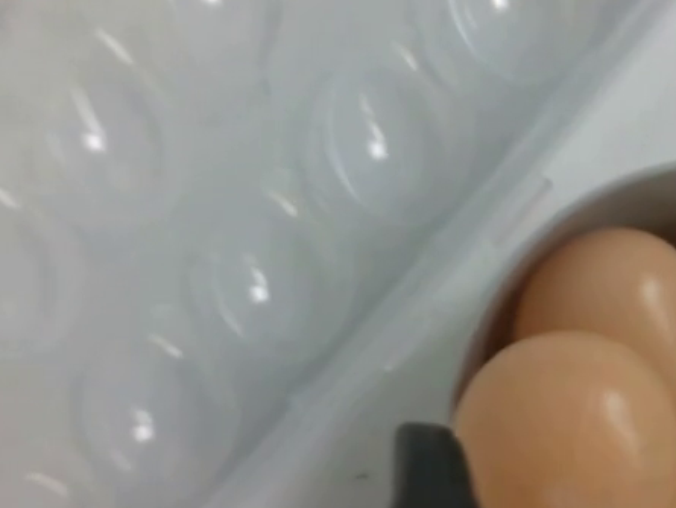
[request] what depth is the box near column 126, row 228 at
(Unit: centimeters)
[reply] 24.9 centimeters.
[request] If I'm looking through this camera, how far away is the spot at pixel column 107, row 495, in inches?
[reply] 9.7 inches.
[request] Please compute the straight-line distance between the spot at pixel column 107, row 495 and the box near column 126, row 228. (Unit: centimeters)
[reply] 7.2 centimeters.
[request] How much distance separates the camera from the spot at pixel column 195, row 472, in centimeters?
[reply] 24.5 centimeters.
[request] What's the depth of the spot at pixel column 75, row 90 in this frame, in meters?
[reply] 0.251 meters.
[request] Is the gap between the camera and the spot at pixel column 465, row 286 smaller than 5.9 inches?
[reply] No.
